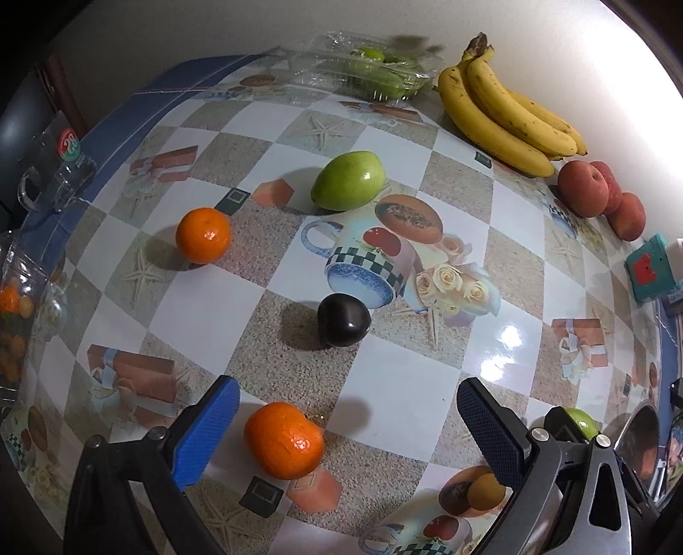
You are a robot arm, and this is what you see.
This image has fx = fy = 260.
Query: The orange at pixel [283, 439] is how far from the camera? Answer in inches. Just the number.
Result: 3.9
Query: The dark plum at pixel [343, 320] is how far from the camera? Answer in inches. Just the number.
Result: 5.3
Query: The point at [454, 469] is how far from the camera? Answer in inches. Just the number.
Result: 5.2
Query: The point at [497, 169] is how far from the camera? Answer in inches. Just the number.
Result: 8.6
